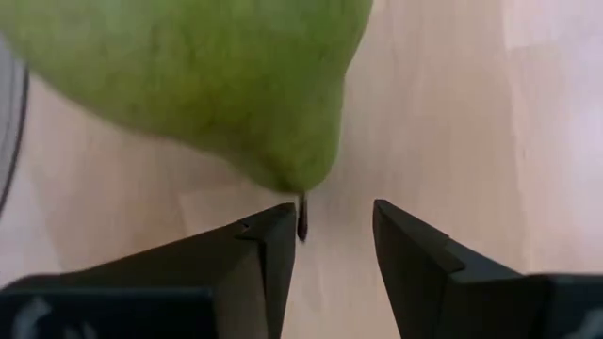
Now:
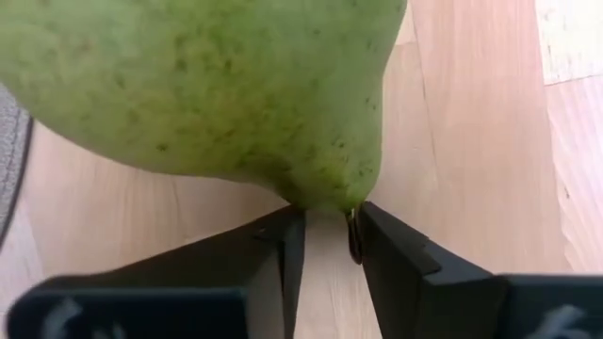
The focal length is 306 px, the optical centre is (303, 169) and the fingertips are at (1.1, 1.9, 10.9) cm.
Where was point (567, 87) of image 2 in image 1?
[527, 53]
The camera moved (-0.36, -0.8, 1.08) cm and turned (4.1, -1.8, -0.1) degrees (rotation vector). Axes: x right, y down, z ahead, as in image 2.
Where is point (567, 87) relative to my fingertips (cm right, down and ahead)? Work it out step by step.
Match in image 1: (527, 53)
Lens distortion: small
Corrected for the turn = (527, 53) rotated by (-4.1, 1.8, 0.1) degrees = (537, 75)
Disparity in x = 537 - 567 = -30 px
Pixels from centre = 537 - 303 = 234 px
Depth = (focal length · move right - pixels from centre · move ahead) / disparity = (306 · (-0.36) - 234 · 1.08) / (-30) = (-110.16 - 252.72) / (-30) = -362.88 / (-30) = 12.1 cm
Right of the camera ≈ 10.6 cm
Down from the camera ≈ -3.3 cm
From the fingertips = (right, down, depth) - fingertips = (10.6, -3.3, 12.1) - (1.1, 1.9, 10.9) = (9.5, -5.2, 1.2) cm
If I closed now, would that point be between the fingertips? no
